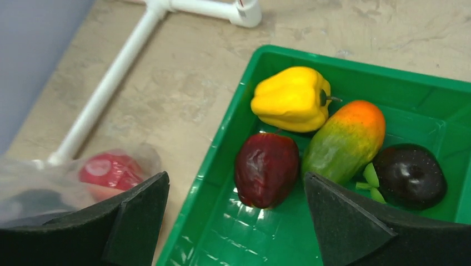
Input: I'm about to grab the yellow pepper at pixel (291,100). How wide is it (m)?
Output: 0.086 m
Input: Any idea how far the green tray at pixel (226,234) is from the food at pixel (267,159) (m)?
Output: 0.123 m
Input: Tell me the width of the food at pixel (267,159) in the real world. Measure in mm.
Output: 69 mm
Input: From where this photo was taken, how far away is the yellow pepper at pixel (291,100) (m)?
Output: 0.263 m
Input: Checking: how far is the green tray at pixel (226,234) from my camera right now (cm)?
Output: 30.2 cm
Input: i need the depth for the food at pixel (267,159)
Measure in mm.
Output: 246 mm
